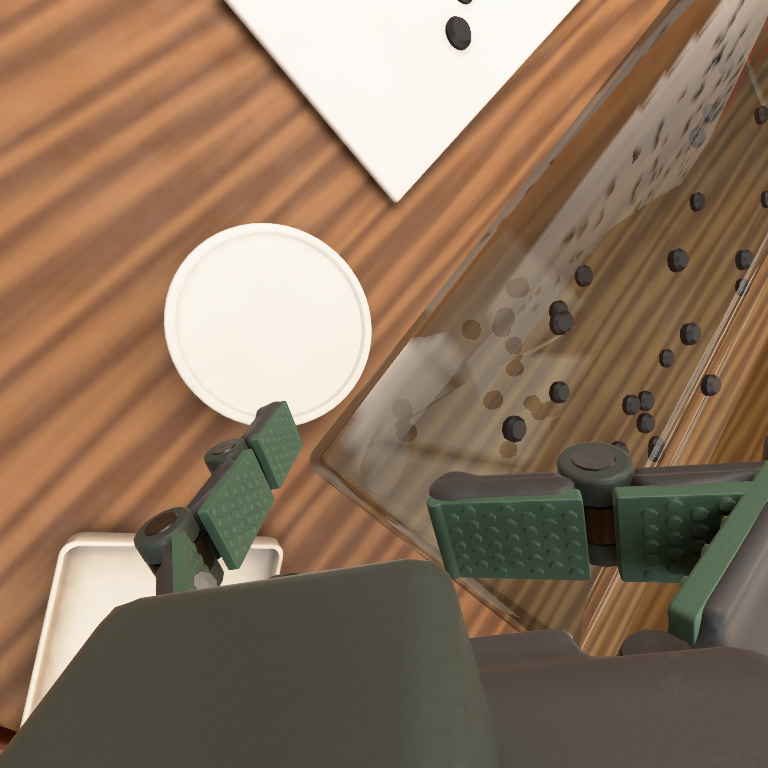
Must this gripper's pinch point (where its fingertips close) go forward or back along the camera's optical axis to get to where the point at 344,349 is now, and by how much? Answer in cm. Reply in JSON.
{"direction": "forward", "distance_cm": 9.0}

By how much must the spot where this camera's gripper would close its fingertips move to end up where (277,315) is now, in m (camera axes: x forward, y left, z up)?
(0.072, 0.075, 0.051)

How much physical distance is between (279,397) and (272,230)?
0.098 meters

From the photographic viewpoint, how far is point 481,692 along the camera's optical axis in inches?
1.28

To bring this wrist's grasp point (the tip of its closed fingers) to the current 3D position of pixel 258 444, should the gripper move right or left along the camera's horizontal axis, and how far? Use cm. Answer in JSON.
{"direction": "left", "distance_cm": 6.0}

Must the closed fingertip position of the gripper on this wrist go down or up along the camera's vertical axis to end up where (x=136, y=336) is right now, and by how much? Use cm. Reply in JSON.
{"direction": "up", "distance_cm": 3.8}

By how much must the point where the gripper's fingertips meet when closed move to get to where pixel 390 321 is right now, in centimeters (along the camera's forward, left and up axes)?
(14.5, 0.7, 5.8)

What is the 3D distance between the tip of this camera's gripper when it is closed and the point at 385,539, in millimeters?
185

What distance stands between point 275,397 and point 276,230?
0.321 ft

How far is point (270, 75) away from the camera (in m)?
0.273

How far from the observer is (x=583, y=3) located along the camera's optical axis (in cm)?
39.7

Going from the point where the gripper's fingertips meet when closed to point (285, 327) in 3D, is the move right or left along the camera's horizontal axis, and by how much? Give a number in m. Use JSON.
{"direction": "left", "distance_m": 0.071}

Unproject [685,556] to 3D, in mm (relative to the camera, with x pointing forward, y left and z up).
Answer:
(85, -62, -36)

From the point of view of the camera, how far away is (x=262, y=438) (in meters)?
0.159

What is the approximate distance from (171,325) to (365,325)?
11.2cm

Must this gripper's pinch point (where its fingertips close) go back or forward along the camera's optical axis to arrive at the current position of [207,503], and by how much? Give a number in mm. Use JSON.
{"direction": "back", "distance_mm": 48}

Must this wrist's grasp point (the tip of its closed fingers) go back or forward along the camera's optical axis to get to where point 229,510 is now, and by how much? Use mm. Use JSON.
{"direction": "back", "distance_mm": 42}

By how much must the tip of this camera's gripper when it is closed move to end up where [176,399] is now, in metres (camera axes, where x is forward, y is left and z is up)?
(0.082, 0.141, 0.001)

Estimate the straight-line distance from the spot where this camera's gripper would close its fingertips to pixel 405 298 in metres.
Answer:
0.169

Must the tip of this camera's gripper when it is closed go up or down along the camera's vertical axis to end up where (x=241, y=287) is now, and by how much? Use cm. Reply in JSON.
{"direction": "up", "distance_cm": 6.5}
